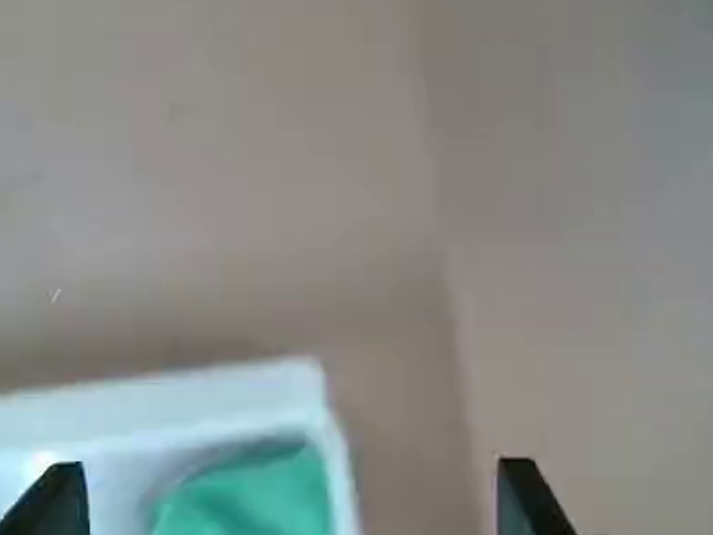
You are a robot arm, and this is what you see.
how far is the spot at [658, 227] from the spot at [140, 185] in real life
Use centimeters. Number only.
24.9

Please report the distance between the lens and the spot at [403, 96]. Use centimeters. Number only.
32.1

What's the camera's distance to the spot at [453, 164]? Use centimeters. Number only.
32.9

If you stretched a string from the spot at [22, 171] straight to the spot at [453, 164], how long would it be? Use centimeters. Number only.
20.3

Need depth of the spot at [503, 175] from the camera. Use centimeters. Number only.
33.1

